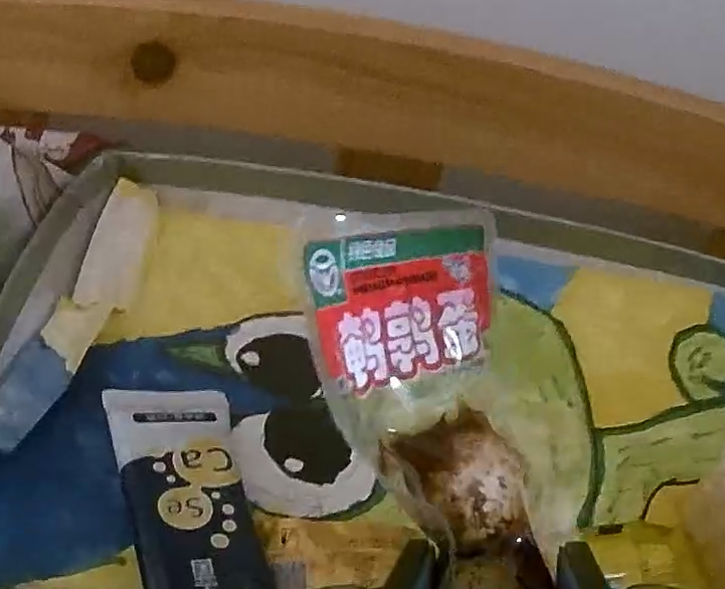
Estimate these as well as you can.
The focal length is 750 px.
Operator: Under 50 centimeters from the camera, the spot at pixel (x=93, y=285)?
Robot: Yes.
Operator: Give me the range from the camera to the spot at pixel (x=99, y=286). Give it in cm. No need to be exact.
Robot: 28 centimeters.
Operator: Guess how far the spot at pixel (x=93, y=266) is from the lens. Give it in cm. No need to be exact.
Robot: 29 centimeters.
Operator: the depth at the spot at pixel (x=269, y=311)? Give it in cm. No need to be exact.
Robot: 29 centimeters.
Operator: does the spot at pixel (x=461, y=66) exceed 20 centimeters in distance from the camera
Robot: Yes.
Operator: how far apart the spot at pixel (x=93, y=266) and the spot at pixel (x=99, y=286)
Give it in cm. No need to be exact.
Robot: 1 centimeter.
